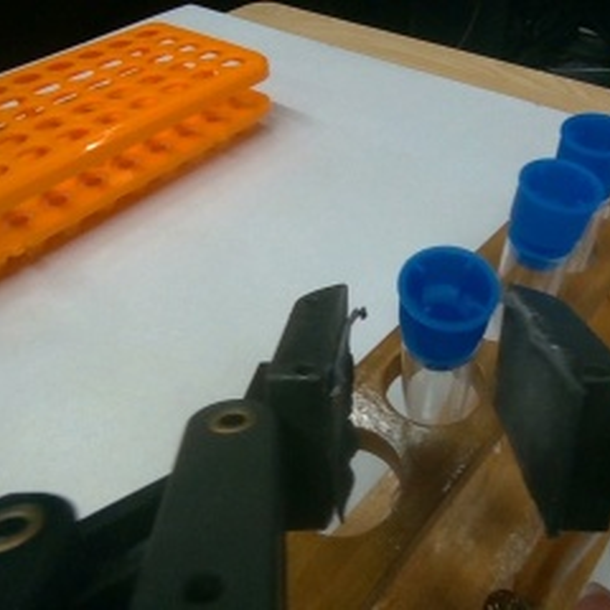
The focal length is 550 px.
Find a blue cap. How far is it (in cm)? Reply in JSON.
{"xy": [448, 280], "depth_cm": 7.8}
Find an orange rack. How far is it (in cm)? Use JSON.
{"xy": [21, 156], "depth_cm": 28.1}
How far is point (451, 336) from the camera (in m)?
0.072
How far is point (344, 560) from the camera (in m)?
0.098
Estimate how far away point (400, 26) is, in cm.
149.7
